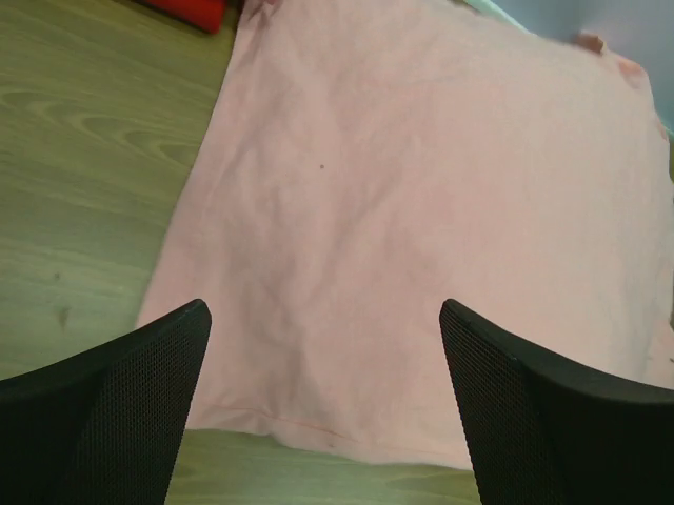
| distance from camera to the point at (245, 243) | 0.306 m |
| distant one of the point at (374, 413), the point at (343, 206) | the point at (343, 206) |
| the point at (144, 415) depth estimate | 0.102 m |
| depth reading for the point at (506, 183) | 0.345 m |
